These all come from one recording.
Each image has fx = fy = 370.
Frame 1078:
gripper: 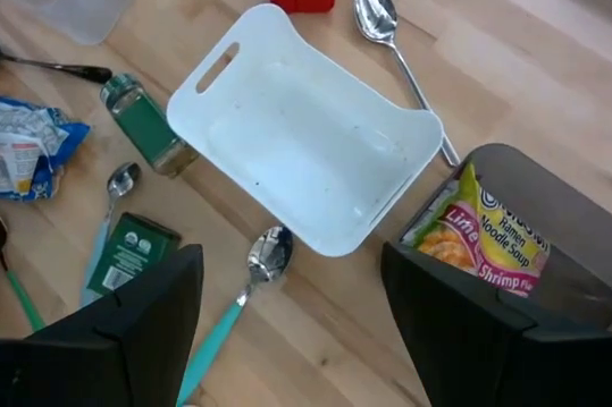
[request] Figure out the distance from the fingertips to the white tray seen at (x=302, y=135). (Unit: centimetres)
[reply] roughly 27.5 cm
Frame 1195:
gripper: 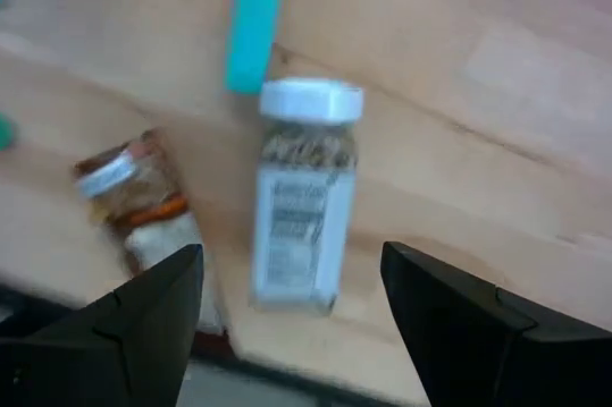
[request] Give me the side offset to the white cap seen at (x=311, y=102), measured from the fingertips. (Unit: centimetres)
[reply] 0.7 cm to the right
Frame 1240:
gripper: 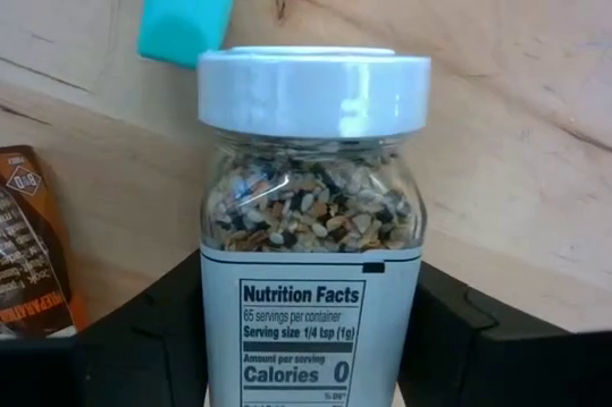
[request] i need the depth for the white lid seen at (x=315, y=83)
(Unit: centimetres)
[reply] roughly 5.4 cm
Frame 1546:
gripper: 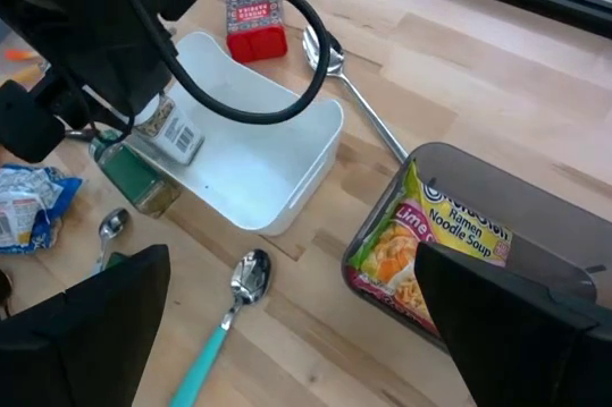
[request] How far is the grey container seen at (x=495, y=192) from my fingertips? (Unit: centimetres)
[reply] roughly 23.0 cm
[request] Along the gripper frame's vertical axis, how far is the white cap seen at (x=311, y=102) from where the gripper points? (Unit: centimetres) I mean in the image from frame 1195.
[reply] 4.1 cm up
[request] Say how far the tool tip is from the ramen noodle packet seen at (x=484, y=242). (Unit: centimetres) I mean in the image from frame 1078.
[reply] roughly 21.4 cm
